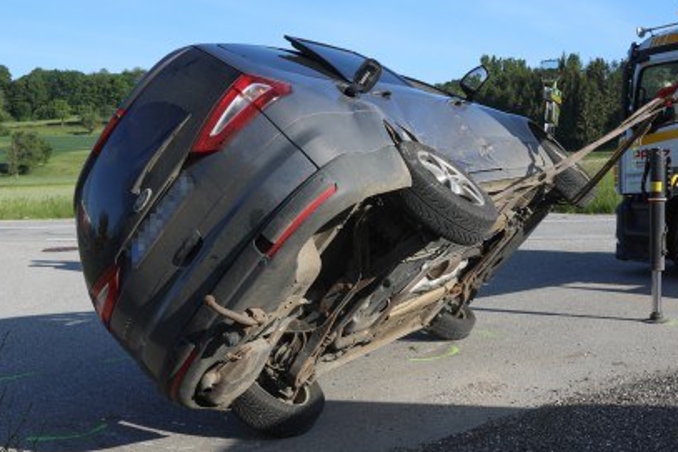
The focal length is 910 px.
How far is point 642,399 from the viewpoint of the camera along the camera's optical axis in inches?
201

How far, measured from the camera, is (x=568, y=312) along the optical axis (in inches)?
333

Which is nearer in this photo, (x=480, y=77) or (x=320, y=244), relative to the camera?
(x=320, y=244)

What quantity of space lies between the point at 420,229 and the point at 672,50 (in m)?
8.15

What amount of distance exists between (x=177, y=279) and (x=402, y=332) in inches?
81.5

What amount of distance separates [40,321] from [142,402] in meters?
3.54

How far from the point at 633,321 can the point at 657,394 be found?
284 cm

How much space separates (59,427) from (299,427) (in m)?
1.50

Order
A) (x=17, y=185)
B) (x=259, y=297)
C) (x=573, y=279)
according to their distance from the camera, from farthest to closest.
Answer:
(x=17, y=185), (x=573, y=279), (x=259, y=297)

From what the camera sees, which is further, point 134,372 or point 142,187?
point 134,372

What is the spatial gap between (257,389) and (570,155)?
2.33 m

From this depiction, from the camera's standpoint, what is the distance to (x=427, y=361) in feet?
21.6

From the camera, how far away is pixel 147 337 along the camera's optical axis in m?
4.10

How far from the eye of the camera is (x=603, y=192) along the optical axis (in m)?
25.7

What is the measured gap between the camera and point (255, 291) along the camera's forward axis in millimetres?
3818

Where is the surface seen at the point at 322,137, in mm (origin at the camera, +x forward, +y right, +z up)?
(3916, -70, 377)

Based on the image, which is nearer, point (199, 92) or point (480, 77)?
point (199, 92)

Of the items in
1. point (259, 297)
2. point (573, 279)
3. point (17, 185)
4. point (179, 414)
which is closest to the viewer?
point (259, 297)

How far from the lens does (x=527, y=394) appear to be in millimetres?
5530

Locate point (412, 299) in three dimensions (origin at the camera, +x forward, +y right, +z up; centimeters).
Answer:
(531, 43, -43)

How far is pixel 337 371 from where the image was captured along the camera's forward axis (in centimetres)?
646

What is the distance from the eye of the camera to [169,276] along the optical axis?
13.2 ft

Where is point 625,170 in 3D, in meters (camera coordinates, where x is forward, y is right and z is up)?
(11.52, 3.67, 0.70)
